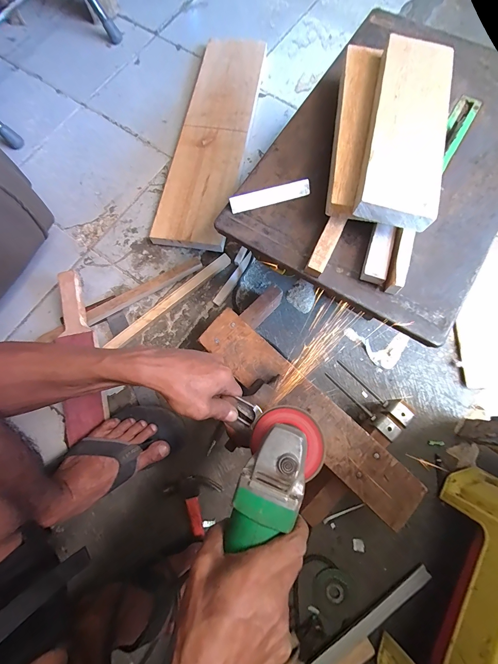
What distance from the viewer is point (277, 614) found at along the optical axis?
0.24 meters

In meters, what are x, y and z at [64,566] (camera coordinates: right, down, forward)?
(-0.230, 0.293, 0.362)

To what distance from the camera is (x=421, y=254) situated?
37.2cm

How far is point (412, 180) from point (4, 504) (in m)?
0.53

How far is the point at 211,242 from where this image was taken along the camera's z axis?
61.0cm

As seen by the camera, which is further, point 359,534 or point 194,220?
point 194,220

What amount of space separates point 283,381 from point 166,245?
429mm

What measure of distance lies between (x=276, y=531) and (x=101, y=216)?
2.317 feet

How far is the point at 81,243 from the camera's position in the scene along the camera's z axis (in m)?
0.66

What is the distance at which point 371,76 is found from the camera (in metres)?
0.40

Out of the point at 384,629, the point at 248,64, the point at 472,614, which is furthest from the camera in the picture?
the point at 248,64

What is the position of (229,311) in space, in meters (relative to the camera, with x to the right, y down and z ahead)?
(-0.033, -0.035, 0.501)

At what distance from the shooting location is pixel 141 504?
0.54 m

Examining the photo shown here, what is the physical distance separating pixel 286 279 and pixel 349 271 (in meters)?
0.27

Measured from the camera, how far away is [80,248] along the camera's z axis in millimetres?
651

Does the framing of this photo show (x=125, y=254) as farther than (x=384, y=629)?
Yes

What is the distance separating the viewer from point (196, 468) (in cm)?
54.7

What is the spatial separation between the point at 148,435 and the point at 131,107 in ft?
2.90

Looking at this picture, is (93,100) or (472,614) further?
(93,100)

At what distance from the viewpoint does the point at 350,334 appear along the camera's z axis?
0.60 m

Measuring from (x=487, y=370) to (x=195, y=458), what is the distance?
592 millimetres

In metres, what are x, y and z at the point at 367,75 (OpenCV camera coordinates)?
(0.165, -0.355, 0.401)

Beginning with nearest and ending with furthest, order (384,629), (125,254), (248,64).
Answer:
(384,629) < (125,254) < (248,64)
